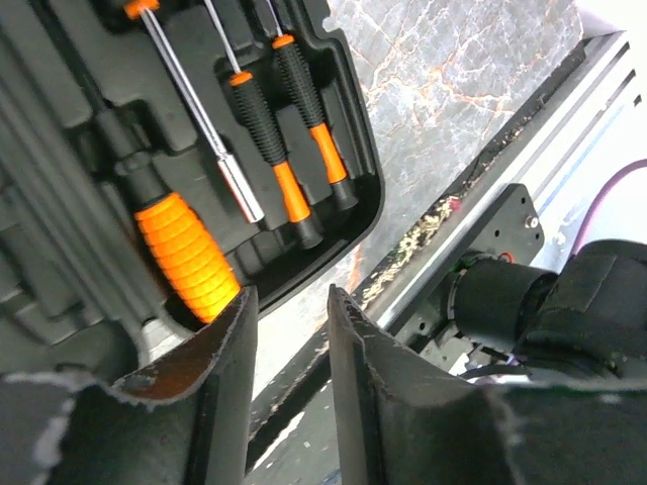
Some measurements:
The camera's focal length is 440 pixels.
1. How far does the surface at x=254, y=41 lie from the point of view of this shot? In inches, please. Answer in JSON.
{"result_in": 8.2}
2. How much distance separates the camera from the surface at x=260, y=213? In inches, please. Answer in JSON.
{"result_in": 8.4}
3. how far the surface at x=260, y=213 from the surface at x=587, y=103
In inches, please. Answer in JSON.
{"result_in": 14.1}
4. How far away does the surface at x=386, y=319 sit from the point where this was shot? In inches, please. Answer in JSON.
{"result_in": 12.4}
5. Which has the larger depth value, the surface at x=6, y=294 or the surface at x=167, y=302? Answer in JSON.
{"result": "surface at x=167, y=302"}
